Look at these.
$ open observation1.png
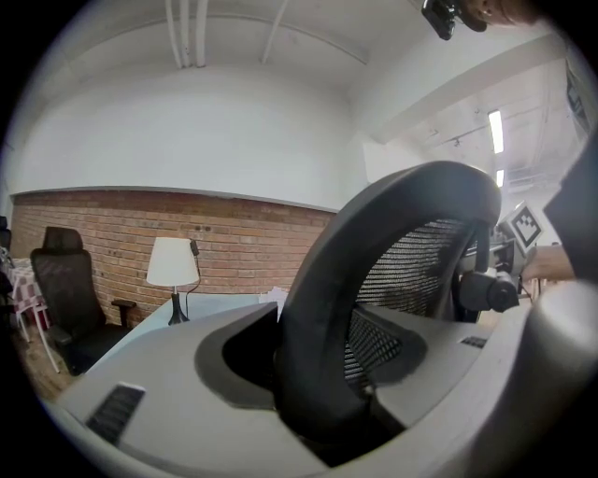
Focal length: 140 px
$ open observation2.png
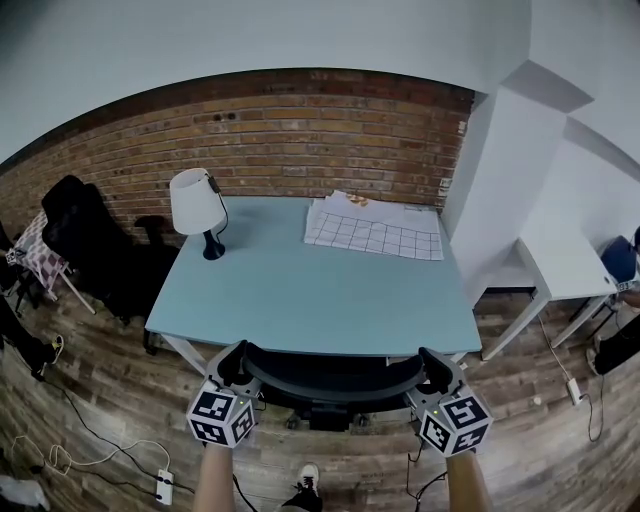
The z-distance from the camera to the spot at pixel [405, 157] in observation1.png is 1.346 metres.
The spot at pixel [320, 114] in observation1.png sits 1.037 metres from the camera.
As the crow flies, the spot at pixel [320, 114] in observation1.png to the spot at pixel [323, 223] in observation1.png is 1.017 metres.
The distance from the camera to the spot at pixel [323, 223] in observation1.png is 1.066 metres.
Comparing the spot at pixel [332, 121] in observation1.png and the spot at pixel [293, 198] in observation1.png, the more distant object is the spot at pixel [332, 121] in observation1.png.
